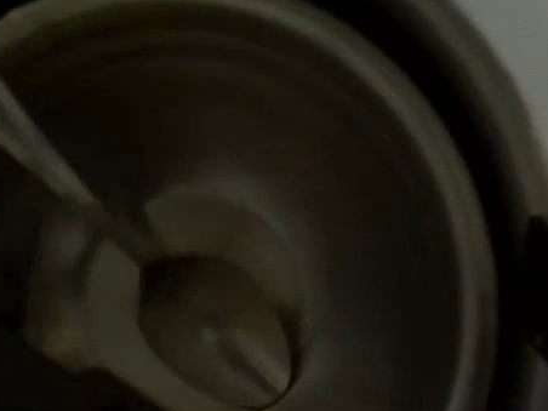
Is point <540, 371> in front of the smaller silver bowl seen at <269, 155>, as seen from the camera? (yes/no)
yes

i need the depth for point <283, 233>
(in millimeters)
Close to 298 millimeters.

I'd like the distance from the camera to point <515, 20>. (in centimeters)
Estimated at 35.7 centimeters.

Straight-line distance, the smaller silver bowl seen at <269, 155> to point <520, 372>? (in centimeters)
Estimated: 10.0 centimeters.

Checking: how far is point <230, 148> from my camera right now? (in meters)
Depth: 0.283 meters.

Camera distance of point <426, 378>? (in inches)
That's 10.0 inches.

